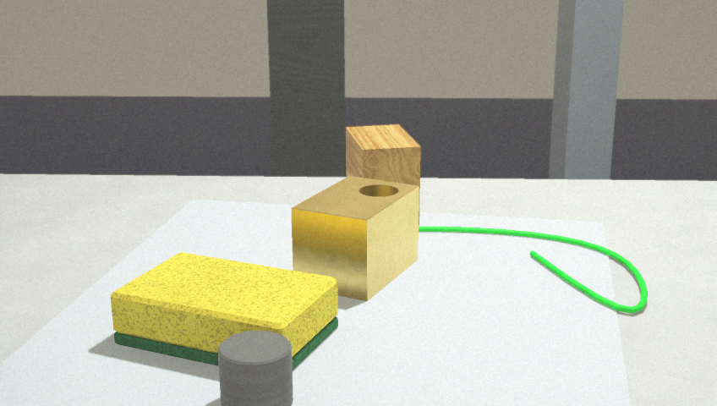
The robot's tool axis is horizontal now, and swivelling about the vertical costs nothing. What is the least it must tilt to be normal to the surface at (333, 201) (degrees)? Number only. 90
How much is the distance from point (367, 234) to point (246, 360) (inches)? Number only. 5.2
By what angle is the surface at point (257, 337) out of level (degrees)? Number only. 0
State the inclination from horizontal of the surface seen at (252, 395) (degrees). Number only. 90
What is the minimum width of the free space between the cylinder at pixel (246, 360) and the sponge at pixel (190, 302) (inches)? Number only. 0.2
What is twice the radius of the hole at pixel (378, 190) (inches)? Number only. 0.9
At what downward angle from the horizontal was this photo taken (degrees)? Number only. 18
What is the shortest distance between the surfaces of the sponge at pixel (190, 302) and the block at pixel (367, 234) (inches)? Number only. 1.4
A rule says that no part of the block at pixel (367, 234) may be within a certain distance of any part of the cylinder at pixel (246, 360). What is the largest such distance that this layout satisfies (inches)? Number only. 4.0
